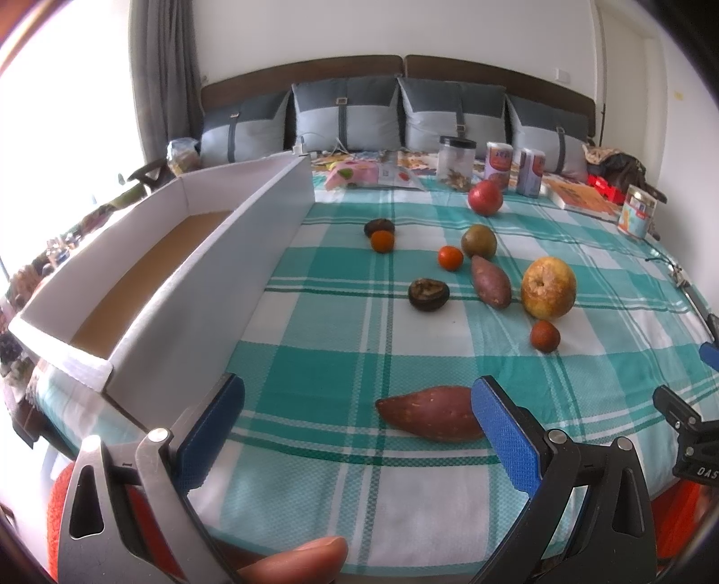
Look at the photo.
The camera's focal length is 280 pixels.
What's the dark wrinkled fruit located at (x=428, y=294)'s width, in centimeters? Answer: about 4.1 centimeters
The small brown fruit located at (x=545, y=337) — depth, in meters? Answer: about 0.209 meters
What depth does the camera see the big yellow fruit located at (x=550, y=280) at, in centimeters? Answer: about 22.1 centimeters
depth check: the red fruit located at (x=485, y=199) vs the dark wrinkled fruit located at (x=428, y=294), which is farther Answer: the red fruit
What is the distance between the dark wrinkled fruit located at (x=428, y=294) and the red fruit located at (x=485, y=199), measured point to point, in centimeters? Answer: about 27.5 centimeters
